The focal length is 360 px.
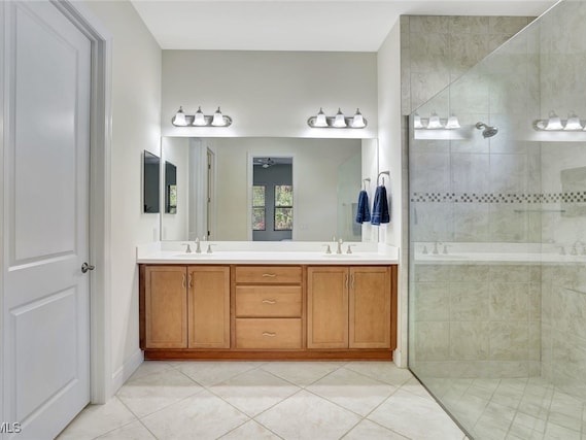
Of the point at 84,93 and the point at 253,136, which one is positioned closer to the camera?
the point at 84,93

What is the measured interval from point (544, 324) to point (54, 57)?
8.57ft

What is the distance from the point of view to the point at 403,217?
2.74 m

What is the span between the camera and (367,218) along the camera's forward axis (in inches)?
128

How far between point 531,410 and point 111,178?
2.50 m

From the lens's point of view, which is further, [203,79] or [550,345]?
[203,79]

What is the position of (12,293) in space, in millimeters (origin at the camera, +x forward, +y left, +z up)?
(1452, 1177, -307)

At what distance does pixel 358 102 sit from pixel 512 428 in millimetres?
2657

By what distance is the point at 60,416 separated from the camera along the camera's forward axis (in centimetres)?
181

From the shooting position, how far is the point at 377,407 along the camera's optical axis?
2.17 m

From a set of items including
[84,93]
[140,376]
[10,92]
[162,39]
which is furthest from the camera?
[162,39]

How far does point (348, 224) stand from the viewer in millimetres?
3342

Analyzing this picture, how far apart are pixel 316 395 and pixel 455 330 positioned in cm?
95

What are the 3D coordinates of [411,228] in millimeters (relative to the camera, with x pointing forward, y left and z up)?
(2721, -888, -62)

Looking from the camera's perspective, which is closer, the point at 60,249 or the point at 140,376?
the point at 60,249

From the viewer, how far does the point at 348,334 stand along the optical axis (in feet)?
9.16

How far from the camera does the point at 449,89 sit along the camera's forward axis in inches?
88.9

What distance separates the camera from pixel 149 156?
293 centimetres

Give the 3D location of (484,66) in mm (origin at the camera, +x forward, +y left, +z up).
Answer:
(1949, -1021, 820)

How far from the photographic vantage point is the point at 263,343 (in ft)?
9.09

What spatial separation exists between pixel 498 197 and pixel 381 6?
1.66 meters

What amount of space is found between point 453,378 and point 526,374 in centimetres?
58

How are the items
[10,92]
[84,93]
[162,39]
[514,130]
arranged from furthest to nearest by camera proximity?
[162,39], [84,93], [514,130], [10,92]
